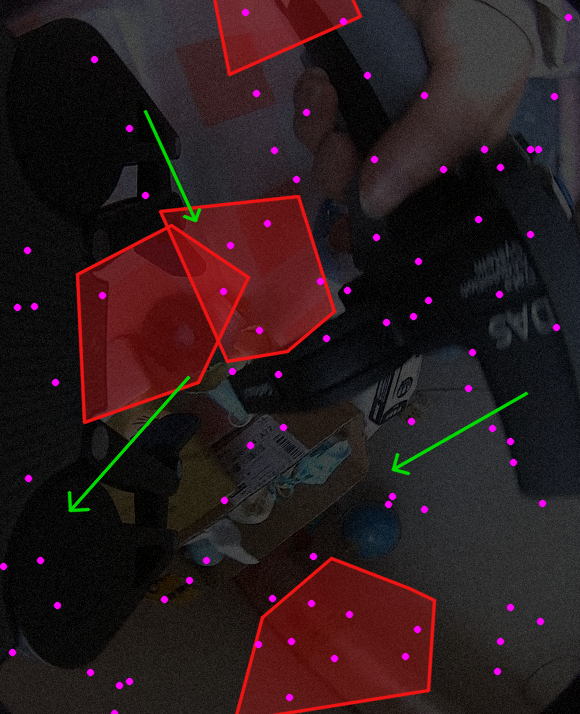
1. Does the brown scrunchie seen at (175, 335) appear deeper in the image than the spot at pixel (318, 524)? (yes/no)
No.
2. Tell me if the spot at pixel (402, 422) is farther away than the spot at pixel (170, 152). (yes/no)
Yes.
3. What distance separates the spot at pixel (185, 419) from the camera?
That's 11.7 cm.
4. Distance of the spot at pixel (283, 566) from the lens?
About 73.4 cm from the camera.
